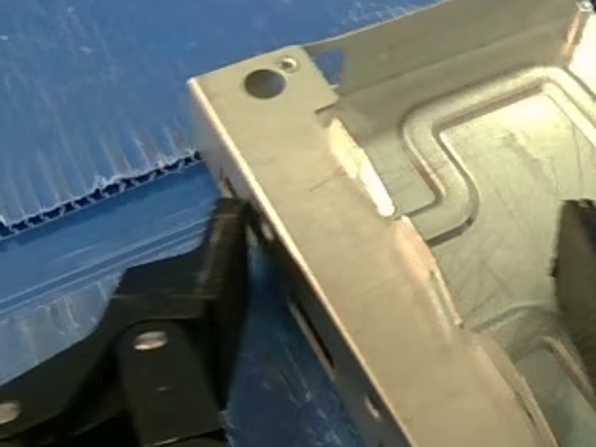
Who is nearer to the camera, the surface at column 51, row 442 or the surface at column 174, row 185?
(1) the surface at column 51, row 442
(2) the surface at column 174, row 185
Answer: (1) the surface at column 51, row 442
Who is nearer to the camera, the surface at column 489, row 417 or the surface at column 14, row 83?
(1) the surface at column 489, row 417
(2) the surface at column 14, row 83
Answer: (1) the surface at column 489, row 417
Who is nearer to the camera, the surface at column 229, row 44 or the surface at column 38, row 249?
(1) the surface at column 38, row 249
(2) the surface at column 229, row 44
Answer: (1) the surface at column 38, row 249
